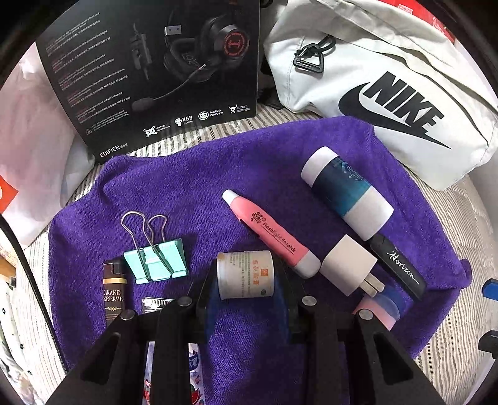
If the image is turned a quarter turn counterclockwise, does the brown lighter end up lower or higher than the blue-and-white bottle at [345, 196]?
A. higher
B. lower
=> B.
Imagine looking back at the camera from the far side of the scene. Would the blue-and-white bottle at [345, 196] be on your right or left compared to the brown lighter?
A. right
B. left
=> B.
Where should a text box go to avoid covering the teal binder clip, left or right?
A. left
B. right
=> B.
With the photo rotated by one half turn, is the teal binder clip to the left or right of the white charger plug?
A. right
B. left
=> A.
